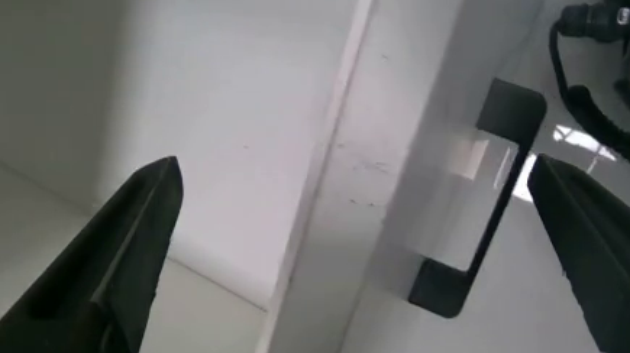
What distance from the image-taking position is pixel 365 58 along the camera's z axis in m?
0.104

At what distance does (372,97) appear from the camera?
0.105 meters

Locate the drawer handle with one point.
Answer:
(472, 201)

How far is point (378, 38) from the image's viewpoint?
0.102 metres

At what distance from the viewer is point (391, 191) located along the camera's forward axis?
0.356 ft

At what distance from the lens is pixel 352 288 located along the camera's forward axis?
4.65 inches

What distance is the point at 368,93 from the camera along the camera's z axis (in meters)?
0.105

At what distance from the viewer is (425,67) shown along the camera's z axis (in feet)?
0.326

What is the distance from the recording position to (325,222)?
0.116 metres
